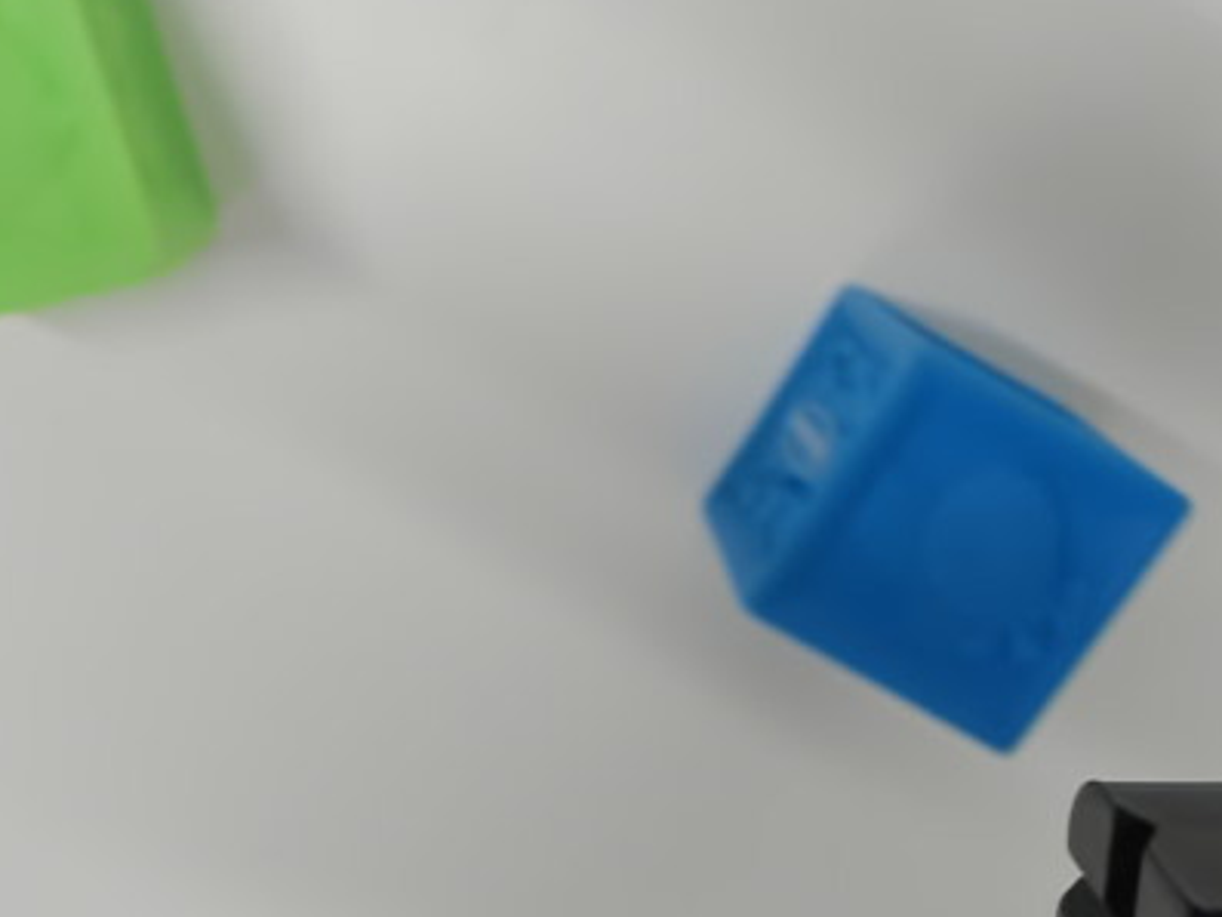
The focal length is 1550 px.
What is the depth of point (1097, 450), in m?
0.26
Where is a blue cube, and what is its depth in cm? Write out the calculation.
Position in the image: (918, 515)
Endpoints: (764, 416), (1097, 633)
Size in pixels = sqrt((1097 - 764)^2 + (633 - 416)^2) = 397 px
Real size ≈ 7.0 cm
Depth = focal length * real size / size in pixels = 1550 * 7.0 / 397 = 27.3 cm
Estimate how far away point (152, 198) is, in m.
0.25
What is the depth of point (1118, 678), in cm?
31.8
